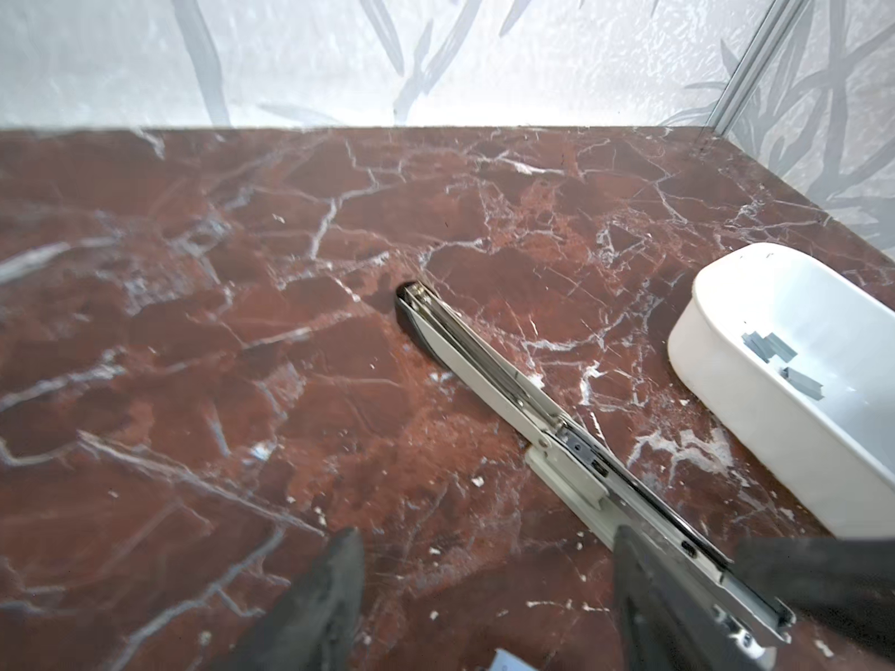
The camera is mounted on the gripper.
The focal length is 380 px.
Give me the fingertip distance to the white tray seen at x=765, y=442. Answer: 24.4 cm away.
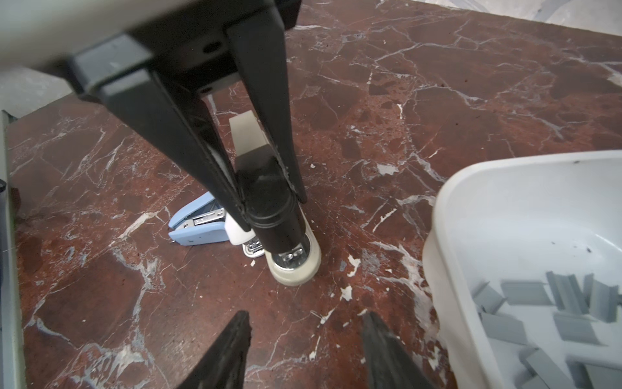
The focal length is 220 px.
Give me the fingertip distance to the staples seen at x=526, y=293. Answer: 16.7 cm away.
